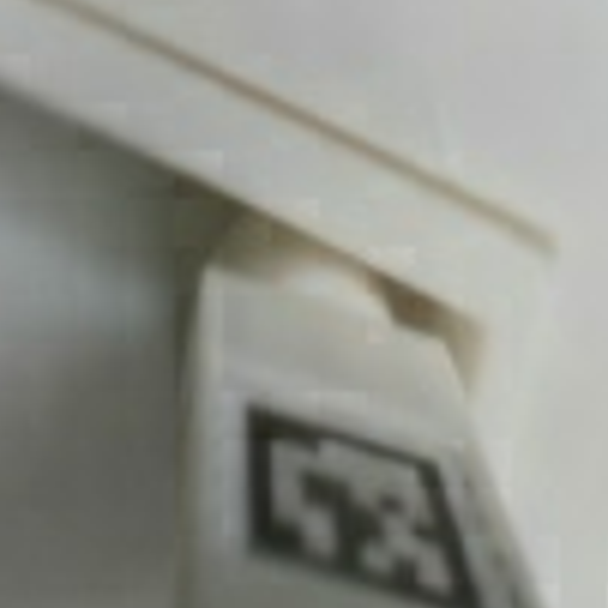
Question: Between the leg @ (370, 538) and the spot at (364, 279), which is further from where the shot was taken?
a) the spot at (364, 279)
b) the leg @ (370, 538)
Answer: a)

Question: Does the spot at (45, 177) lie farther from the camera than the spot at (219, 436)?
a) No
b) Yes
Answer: b)

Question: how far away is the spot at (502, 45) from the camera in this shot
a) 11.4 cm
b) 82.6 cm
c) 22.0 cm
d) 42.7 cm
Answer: a)

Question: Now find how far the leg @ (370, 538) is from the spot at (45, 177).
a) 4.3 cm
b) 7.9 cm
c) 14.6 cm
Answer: b)

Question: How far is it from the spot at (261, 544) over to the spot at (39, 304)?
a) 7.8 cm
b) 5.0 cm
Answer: a)

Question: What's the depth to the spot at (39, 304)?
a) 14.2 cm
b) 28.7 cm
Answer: a)

